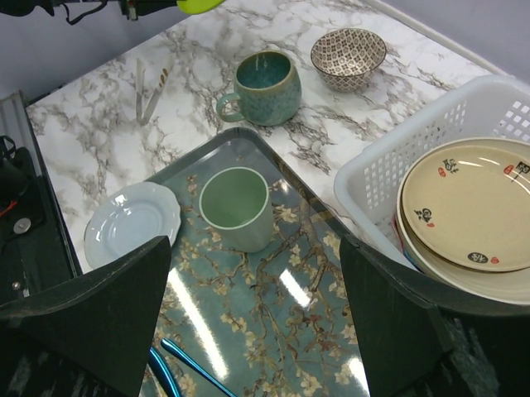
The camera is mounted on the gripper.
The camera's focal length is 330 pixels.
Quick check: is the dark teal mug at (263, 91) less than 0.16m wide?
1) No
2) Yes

2

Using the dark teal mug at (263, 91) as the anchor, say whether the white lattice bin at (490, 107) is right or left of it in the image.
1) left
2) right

2

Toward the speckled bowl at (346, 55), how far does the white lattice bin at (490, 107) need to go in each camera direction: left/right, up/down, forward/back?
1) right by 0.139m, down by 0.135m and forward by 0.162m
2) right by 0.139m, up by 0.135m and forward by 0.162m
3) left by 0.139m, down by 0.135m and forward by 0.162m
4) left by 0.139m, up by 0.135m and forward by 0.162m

4

